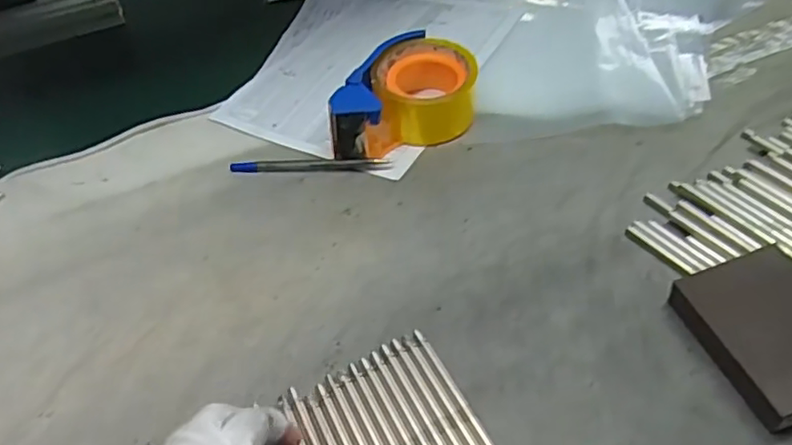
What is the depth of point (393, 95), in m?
0.502
